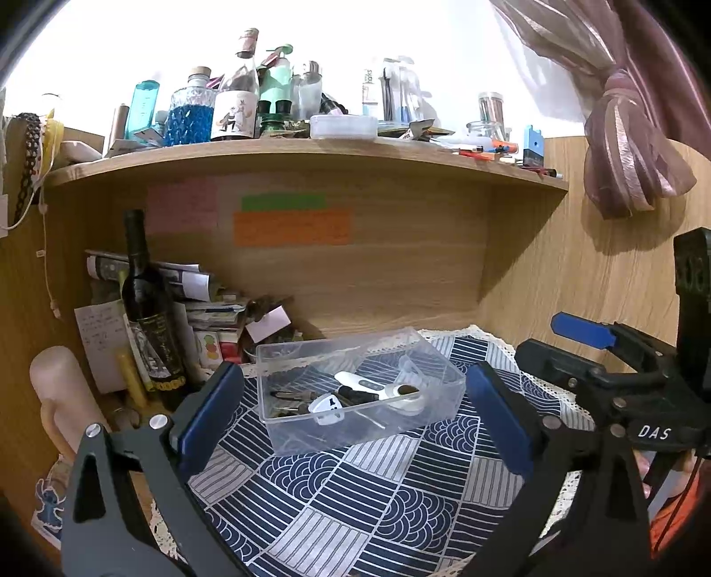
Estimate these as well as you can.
point (176,322) camera distance ... 12.5 inches
straight-line distance point (422,324) to point (185,300) ... 18.6 inches
range point (382,513) to point (121,314) ... 16.7 inches
point (382,513) z distance from camera ... 8.0 inches
depth of point (422,324) ... 23.2 inches
point (533,404) z distance from camera ... 13.1 inches
point (185,300) depth from viewpoint ... 13.9 inches
